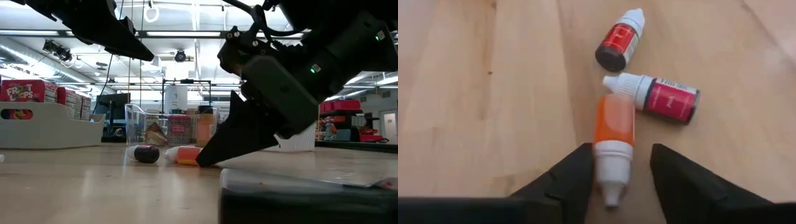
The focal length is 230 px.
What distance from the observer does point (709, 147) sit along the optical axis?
0.107 meters

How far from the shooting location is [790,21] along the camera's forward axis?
14.5 cm

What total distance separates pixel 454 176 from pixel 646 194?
0.287 ft

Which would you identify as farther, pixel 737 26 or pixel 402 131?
pixel 737 26

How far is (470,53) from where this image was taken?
14.8cm

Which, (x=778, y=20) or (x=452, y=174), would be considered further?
(x=778, y=20)

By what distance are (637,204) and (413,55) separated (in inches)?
6.36

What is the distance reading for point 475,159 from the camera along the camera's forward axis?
11.2cm

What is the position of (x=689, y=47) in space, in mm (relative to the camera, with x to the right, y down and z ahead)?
(56, -39, 139)

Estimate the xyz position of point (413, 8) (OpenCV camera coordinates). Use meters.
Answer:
(-0.135, -0.076, 0.175)

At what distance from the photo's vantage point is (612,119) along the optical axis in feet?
0.321

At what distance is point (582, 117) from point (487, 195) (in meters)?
0.055

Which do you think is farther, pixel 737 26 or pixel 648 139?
pixel 737 26

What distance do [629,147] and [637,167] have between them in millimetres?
16

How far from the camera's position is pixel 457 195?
0.342ft

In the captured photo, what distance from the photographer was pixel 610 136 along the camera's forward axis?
9.5 centimetres

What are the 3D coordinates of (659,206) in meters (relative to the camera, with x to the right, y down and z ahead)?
(0.026, 0.039, 0.096)

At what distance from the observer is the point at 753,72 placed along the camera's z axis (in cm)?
12.6

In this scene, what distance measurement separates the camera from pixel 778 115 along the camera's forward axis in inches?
4.43

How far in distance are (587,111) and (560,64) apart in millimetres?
37

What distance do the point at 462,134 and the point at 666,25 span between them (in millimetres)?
136
